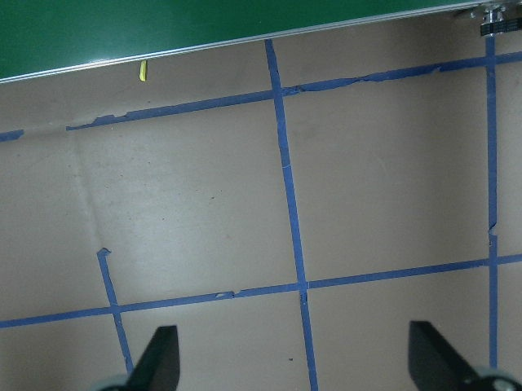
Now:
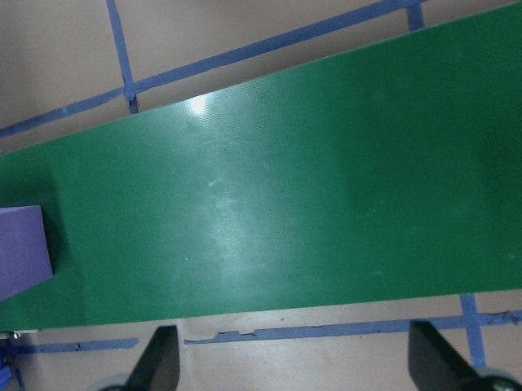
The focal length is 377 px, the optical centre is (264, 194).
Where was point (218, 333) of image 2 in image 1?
[97, 118]
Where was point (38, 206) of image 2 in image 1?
out of view
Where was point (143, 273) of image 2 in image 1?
[31, 31]
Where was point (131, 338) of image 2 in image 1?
[15, 130]
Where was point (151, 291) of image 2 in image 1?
[39, 46]
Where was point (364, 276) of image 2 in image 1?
[199, 24]
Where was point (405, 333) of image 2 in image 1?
[236, 105]
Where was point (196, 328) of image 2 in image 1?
[77, 115]
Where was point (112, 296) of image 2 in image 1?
[4, 53]
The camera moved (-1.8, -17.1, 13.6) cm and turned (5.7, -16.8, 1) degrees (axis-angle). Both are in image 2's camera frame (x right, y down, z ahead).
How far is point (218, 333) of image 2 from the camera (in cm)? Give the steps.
Match in image 1: (97, 118)
Lens distortion: small
Corrected for the turn = (97, 118) rotated by (-5.7, 16.8, -1) degrees = (218, 163)
Disparity in y = 163 - 333 = -170 px
Pixels from centre = 163 - 194 = -31 px
Depth = (focal length * move down - pixels from centre * move ahead) / disparity = (377 * (-17.1) - (-31) * 13.6) / (-170) = (-6446.7 - (-421.6)) / (-170) = -6025.1 / (-170) = 35.4 cm
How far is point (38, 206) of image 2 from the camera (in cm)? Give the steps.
Match in image 1: out of view, so can't triangulate
Estimated depth ≈ 30.3 cm
